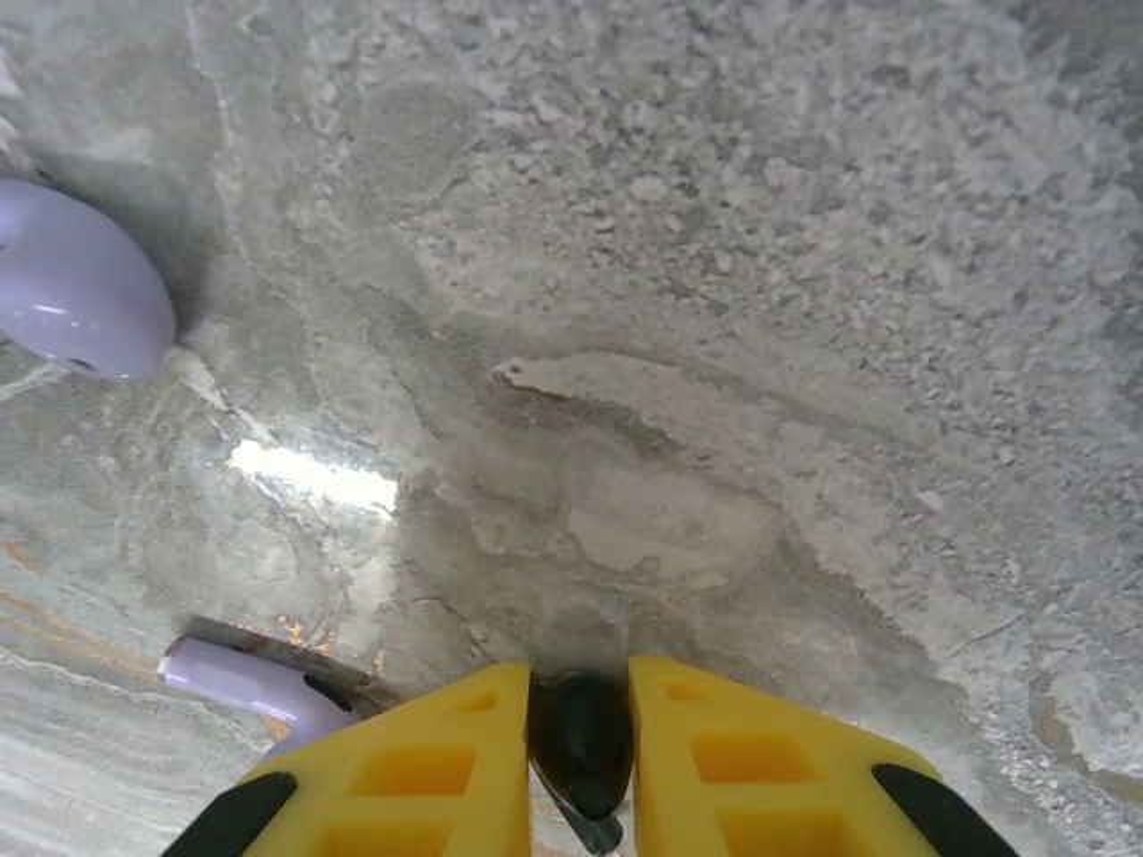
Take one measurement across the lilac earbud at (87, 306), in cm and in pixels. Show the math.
Real size ≈ 1.6 cm
Endpoints: (87, 206), (87, 374)
Apparent size = 374 − 206 = 168 px
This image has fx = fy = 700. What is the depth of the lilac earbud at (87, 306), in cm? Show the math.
Distance from the camera = focal length × real size / apparent size = 700 × 1.6 / 168 = 6.7 cm
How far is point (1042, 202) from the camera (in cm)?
6.8
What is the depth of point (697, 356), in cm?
7.5
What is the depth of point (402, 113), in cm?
6.6
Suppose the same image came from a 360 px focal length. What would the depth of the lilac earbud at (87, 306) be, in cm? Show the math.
Distance from the camera = focal length × real size / apparent size = 360 × 1.6 / 168 = 3.4 cm
